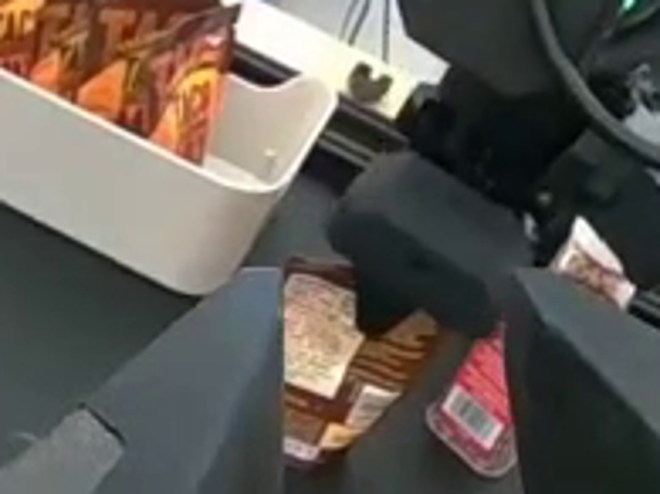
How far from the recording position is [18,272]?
0.544 meters

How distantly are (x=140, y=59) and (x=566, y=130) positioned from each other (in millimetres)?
259

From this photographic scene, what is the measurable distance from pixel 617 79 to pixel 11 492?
12.13 inches

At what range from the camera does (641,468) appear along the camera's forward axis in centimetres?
7.5

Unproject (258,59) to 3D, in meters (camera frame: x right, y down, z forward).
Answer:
(-0.050, -0.130, 0.748)

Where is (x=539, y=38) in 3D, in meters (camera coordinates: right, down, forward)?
(0.054, -0.054, 0.280)

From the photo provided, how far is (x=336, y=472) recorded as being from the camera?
524 mm

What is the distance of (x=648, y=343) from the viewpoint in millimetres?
88

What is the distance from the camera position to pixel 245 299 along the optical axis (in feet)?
0.322

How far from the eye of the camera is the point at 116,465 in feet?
0.226

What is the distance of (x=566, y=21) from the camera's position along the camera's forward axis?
278mm

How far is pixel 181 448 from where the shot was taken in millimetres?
71

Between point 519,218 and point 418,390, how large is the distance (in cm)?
22.8

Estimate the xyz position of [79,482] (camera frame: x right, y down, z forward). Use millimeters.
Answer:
(-15, 14, 66)

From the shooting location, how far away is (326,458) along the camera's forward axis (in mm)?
523
